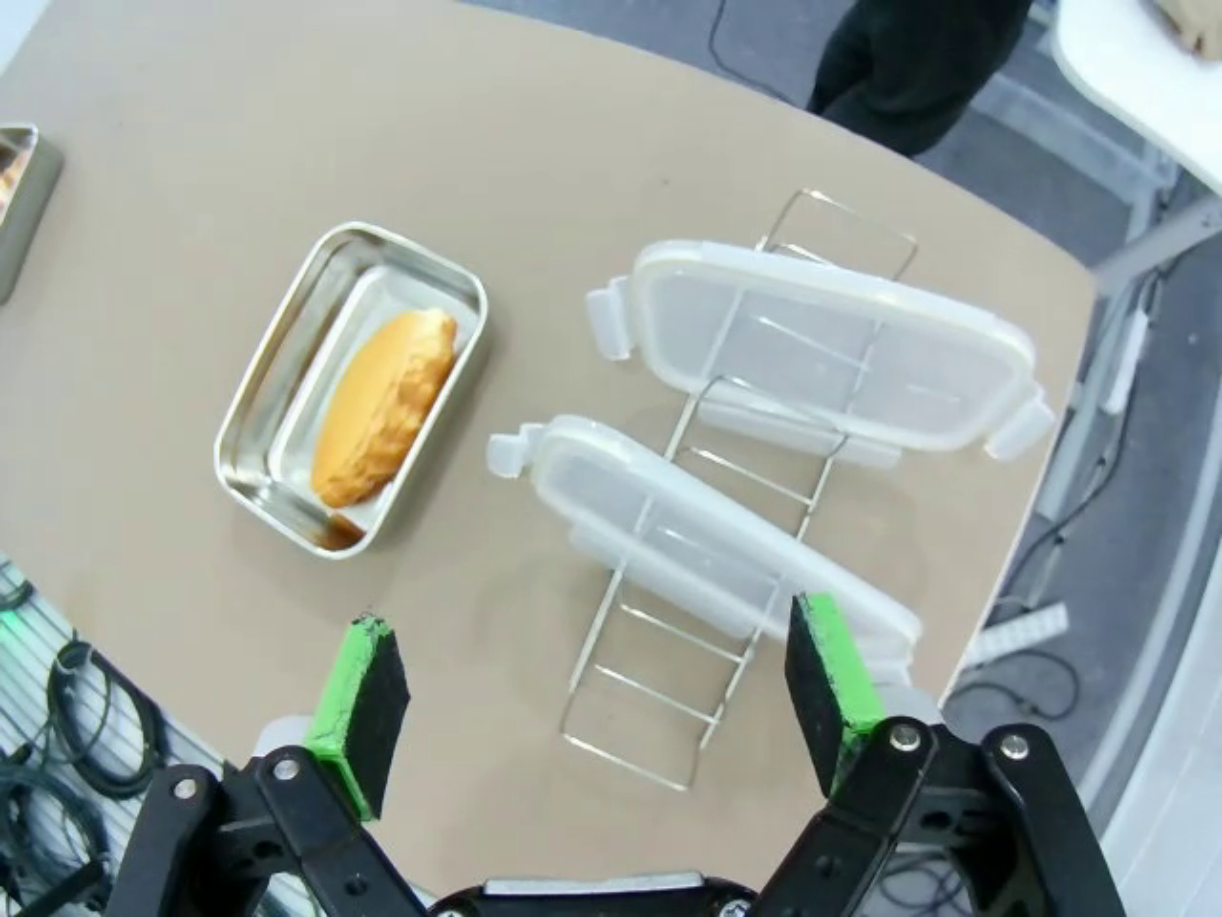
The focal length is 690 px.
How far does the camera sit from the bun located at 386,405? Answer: Approx. 400 millimeters
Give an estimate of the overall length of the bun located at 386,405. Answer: Approx. 141 millimeters
